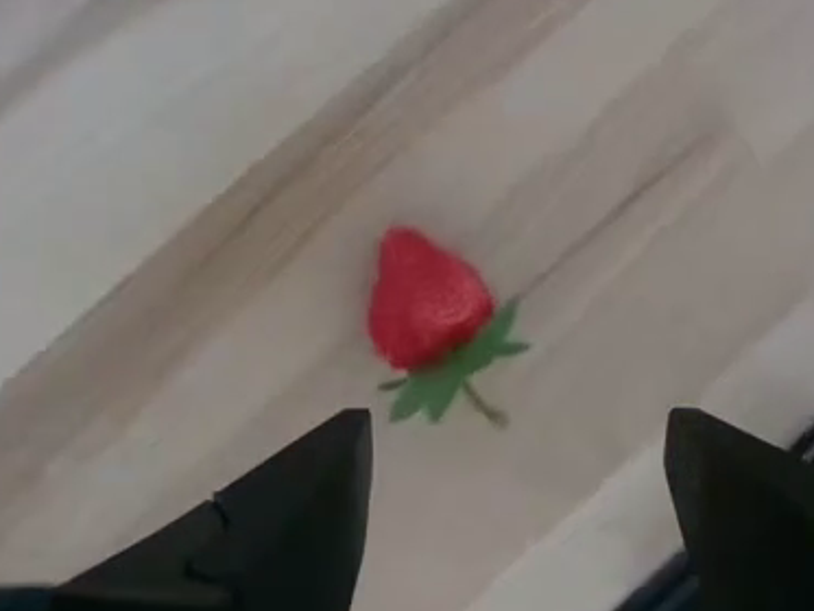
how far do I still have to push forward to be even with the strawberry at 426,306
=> 2.3 inches
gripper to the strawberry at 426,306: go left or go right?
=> left
